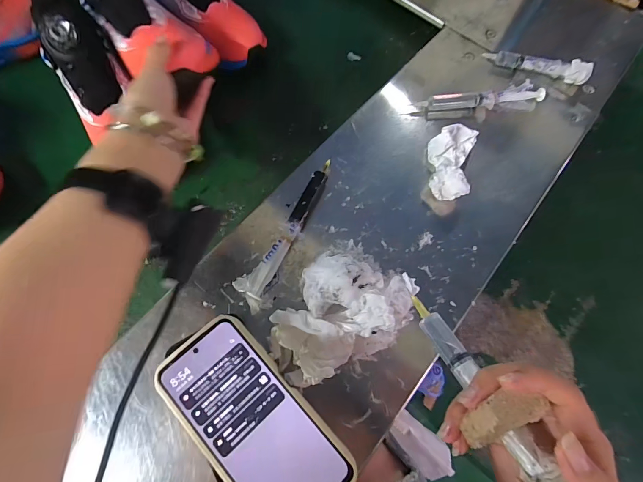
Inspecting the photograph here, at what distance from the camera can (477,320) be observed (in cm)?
106.5

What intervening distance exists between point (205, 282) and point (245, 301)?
0.045 meters

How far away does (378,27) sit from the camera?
0.515m

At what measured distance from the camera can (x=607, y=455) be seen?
0.186 m

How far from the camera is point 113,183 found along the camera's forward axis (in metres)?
0.224

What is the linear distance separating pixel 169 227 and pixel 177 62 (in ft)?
0.586

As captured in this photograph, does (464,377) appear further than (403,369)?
No

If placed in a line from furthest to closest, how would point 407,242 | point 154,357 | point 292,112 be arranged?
1. point 292,112
2. point 407,242
3. point 154,357

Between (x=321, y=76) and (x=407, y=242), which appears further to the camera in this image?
(x=321, y=76)

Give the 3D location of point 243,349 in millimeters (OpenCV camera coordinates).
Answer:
(-67, 93, 288)

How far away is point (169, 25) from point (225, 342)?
33.8 cm

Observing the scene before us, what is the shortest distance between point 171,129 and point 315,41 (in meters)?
0.342

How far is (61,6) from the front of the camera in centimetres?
32.8

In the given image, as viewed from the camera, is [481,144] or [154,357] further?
[481,144]

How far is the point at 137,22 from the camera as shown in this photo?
1.131 ft

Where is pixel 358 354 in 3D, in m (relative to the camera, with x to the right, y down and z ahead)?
(0.034, 0.104, 0.308)

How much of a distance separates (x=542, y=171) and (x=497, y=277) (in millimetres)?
791

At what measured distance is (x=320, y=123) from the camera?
44.7 cm

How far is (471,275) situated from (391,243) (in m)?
0.089

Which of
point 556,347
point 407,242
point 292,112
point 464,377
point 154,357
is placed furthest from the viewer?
point 556,347

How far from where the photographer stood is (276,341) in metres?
0.299

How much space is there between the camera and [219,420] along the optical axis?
0.881 feet

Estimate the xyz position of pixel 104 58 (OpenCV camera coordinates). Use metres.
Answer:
(-0.239, -0.201, 0.369)
